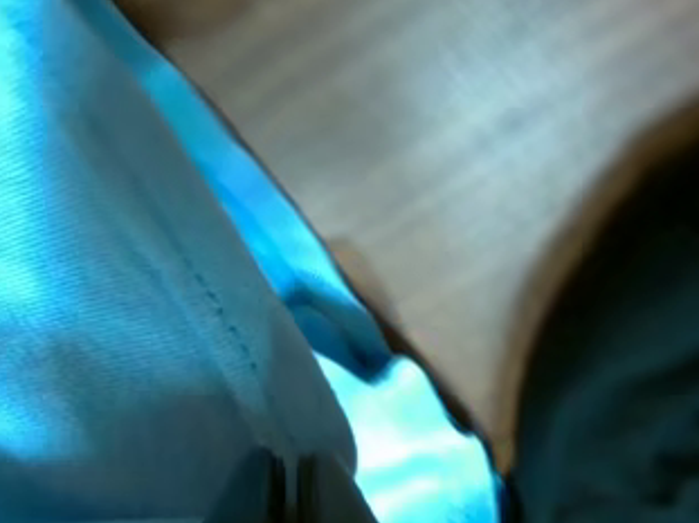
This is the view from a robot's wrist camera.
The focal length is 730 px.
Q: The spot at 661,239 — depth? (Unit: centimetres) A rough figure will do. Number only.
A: 16
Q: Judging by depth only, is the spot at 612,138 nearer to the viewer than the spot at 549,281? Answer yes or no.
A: Yes
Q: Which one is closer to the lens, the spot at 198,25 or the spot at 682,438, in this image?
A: spot at 198,25
